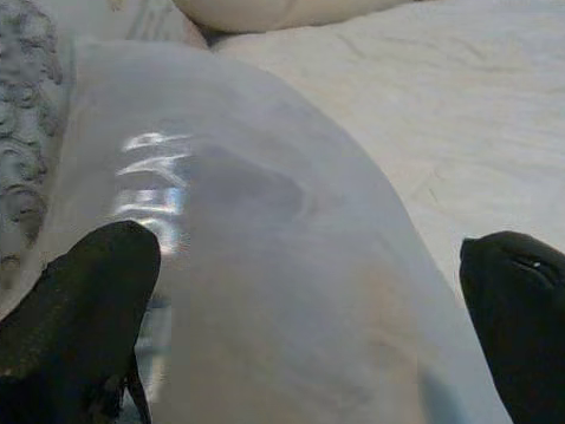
Relative to the camera, the grey pillow at [266, 321] sits at a depth of 13.4cm.
Relative to the camera, point [281, 13] sits at a depth of 105.4cm.
Relative to the camera, point [326, 144] sits at a depth of 25.2cm.
